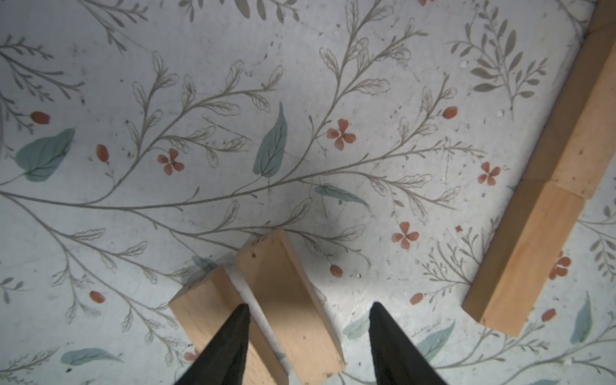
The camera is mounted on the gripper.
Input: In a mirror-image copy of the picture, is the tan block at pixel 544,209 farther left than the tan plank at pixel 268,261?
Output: Yes.
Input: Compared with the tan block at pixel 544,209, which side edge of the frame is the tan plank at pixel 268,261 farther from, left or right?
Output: Right.
